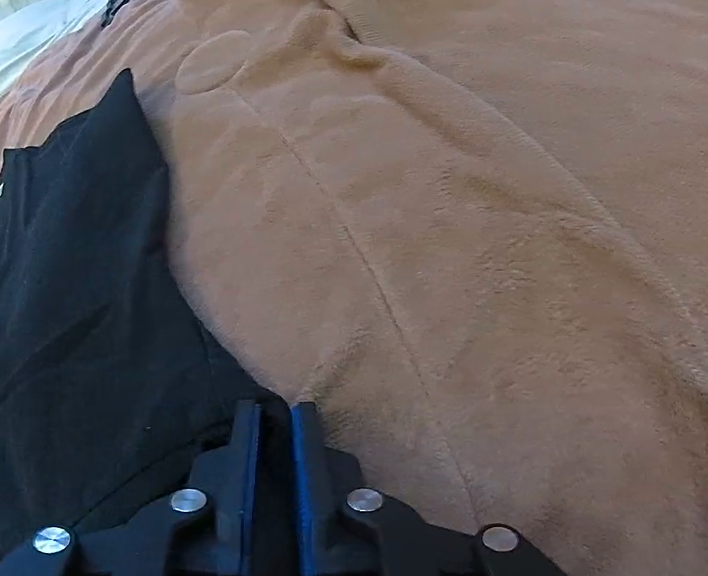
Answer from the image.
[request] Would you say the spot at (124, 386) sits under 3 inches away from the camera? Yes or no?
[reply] no
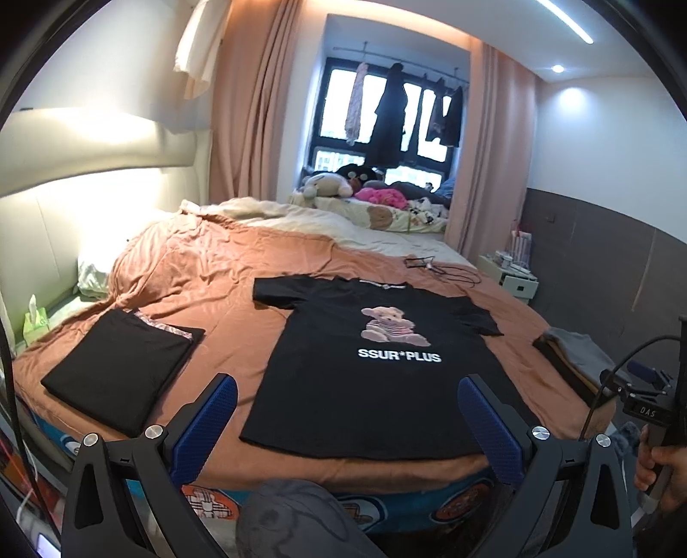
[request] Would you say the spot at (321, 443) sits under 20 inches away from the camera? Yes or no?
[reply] yes
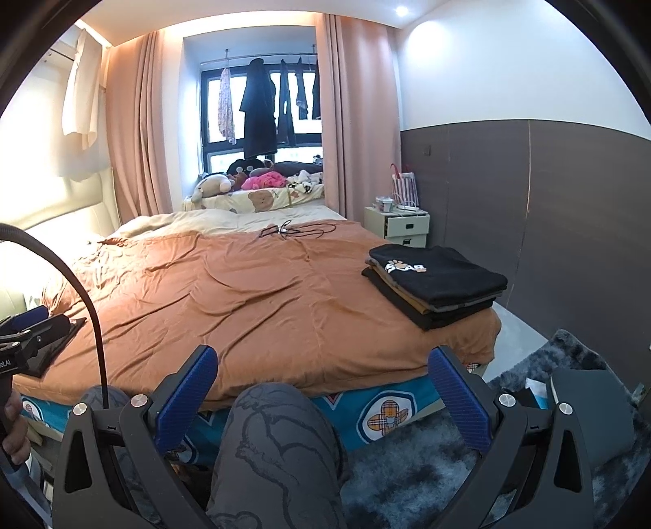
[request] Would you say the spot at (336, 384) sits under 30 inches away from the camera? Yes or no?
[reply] yes
